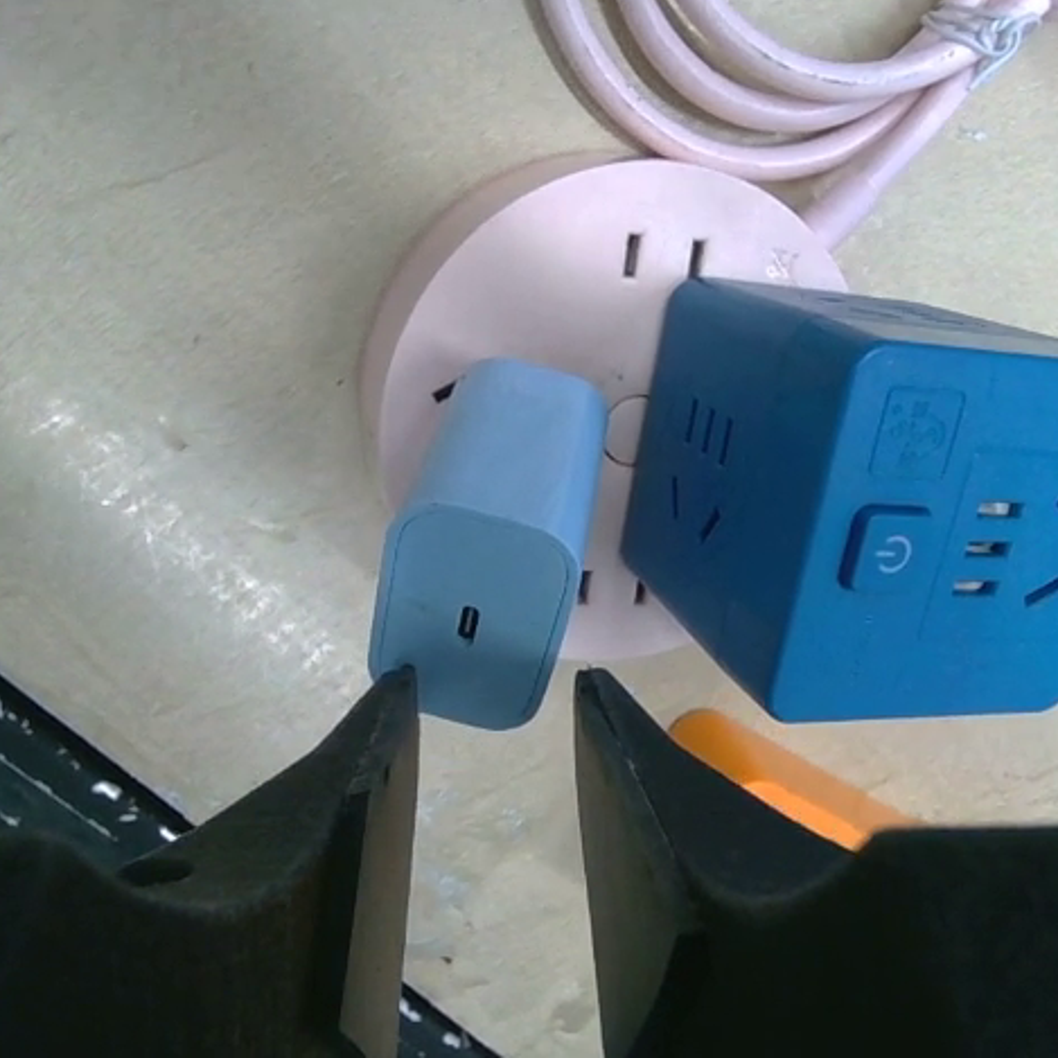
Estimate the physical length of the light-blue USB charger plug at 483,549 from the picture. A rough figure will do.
About 6 centimetres.

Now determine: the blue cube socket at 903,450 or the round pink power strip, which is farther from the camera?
That would be the round pink power strip.

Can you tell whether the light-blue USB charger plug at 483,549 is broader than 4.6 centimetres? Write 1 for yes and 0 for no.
0

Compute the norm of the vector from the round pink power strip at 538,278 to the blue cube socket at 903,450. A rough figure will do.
Somewhere around 7 centimetres.

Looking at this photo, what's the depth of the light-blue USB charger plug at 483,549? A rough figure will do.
The light-blue USB charger plug at 483,549 sits about 13 centimetres away.

